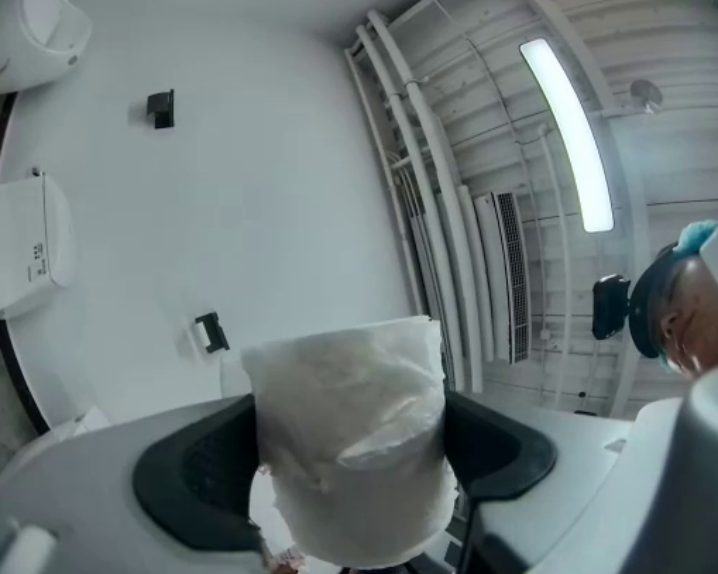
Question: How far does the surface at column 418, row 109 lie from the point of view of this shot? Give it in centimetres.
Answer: Around 130.5 cm.

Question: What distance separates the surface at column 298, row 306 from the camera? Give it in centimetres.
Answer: Around 120.9 cm.

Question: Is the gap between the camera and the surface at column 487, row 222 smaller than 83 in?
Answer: Yes.

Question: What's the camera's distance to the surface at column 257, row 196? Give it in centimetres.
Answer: Around 106.7 cm.

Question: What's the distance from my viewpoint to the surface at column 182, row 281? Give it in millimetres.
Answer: Around 823 mm.

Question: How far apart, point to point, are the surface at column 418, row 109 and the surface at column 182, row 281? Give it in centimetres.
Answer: Around 188.3 cm.

